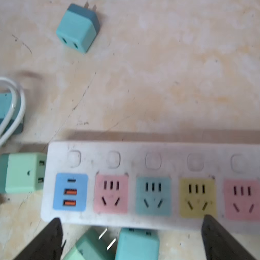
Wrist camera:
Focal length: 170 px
1. How far should the hand move laterally to line up with the long white power strip at pixel (195,163) in m?
0.067 right
2. sideways + vertical offset from gripper axis to the teal plug at pixel (136,257)
(Unit: m)
0.008 right, 0.089 down
3. Forward gap along the tool axis between gripper tips and the teal plug at pixel (136,257) in m? Number only.
0.034
4. Suppose you drive the end effector forward by 0.1 m. Would you still come up short of the long white power strip at pixel (195,163)? (yes/no)
No.
